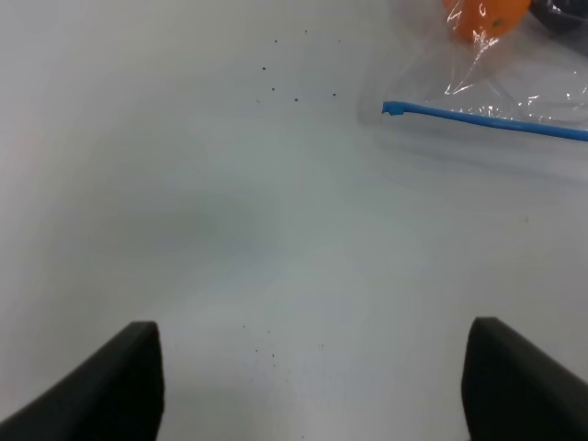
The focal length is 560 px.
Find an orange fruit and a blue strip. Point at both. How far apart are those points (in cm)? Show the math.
Orange fruit: at (479, 20), depth: about 53.9 cm
Blue strip: at (395, 107), depth: about 48.2 cm
Gap across the image: about 12.9 cm
Depth gap = 53.9 - 48.2 = 5.7 cm
Distance = sqrt(gap across the image^2 + depth gap^2) = sqrt(12.9^2 + 5.7^2) = 14.1 cm
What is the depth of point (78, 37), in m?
0.534
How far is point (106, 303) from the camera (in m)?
0.389
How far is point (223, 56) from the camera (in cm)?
51.8
